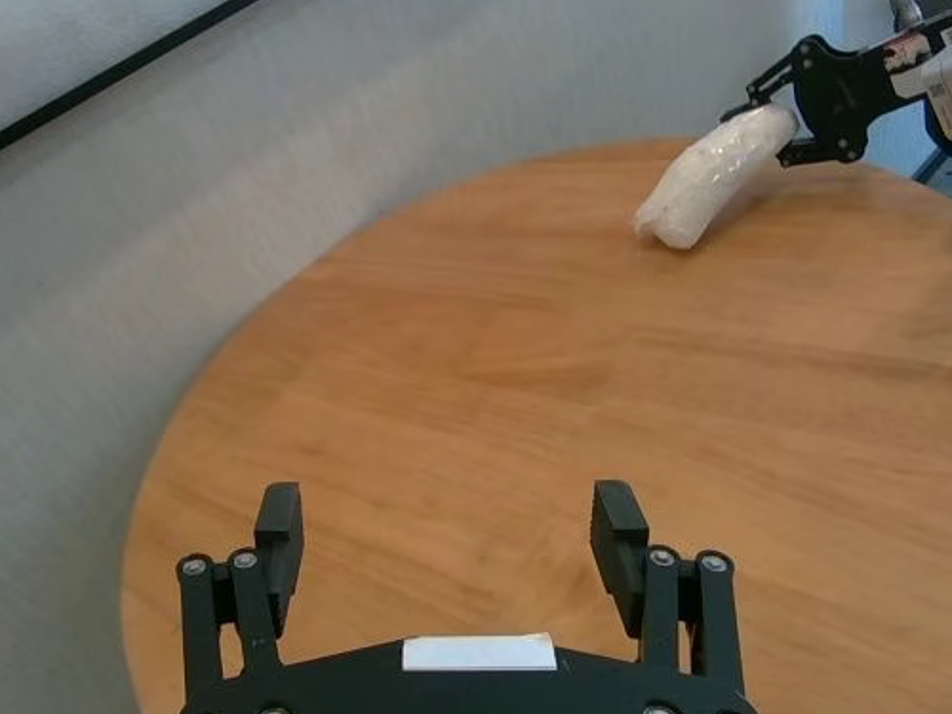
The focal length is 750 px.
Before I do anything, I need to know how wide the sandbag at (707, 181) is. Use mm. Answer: 46 millimeters
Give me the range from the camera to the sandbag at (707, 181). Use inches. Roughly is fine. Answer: 20 inches
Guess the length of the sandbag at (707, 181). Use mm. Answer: 126 millimeters
